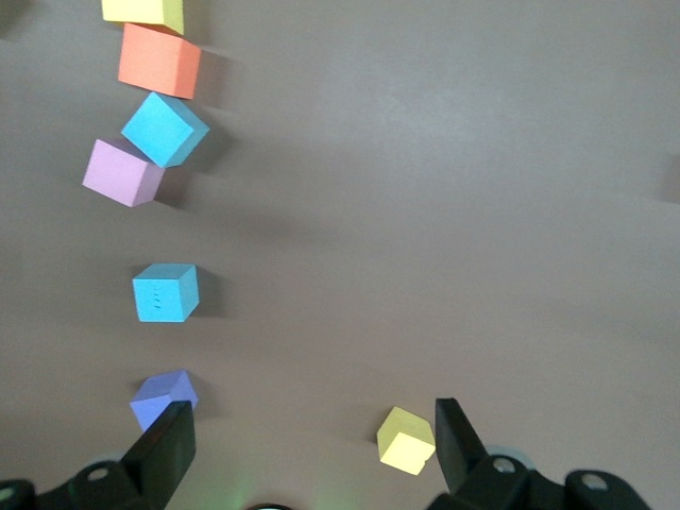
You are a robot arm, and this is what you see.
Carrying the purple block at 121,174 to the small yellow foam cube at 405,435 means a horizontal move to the right in the frame.
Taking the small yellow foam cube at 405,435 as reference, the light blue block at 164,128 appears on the left side in the photo.
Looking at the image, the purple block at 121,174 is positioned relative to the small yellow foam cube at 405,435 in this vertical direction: up.
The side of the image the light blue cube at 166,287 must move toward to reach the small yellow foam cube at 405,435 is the right.
